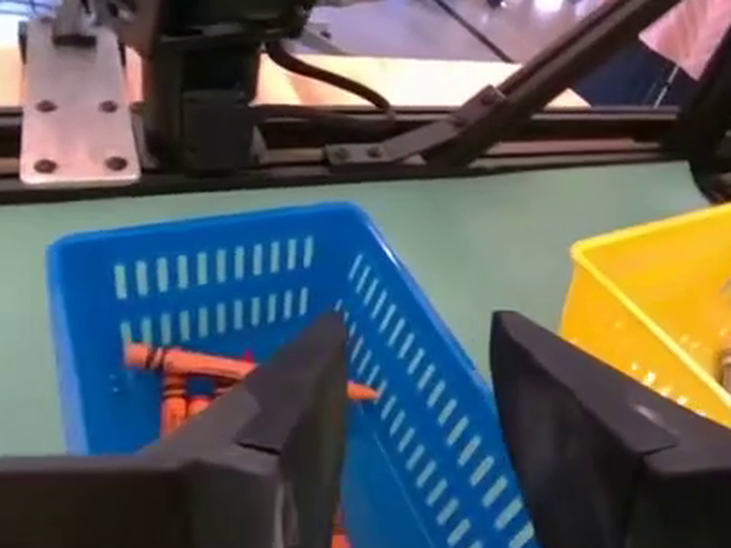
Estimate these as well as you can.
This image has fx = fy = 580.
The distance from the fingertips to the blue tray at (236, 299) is 12.7 cm.
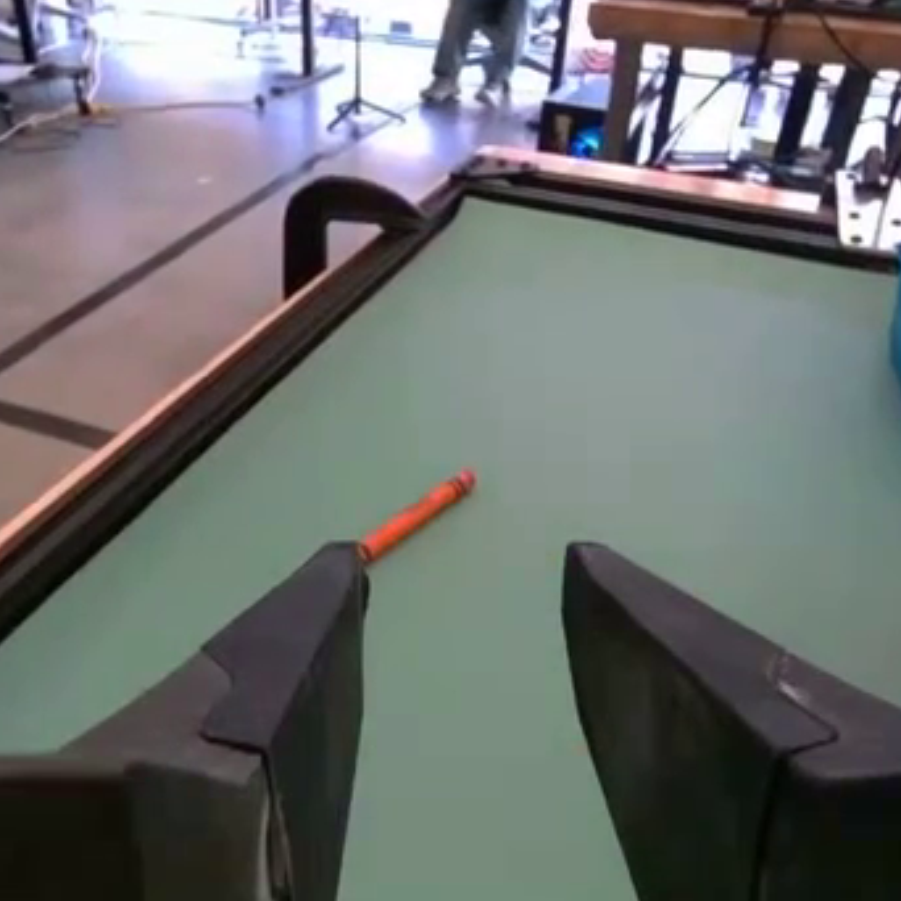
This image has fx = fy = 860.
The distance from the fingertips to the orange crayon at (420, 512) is 26.1 cm.
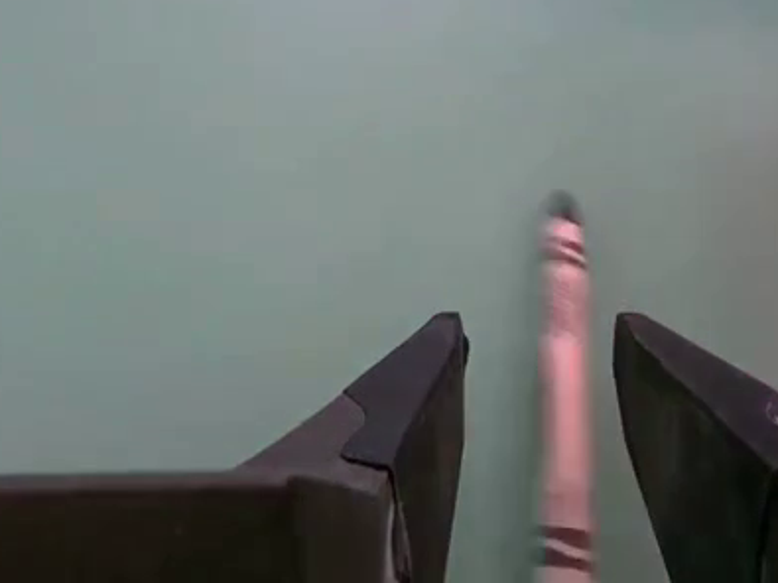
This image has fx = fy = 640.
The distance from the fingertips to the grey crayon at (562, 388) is 4.9 cm.
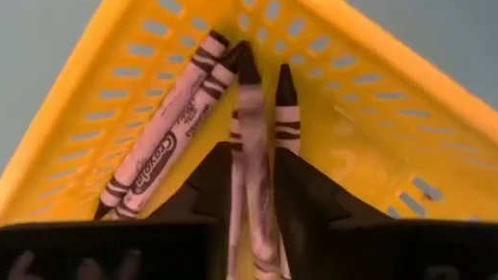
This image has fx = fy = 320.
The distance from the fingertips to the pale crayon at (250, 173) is 1.2 cm.
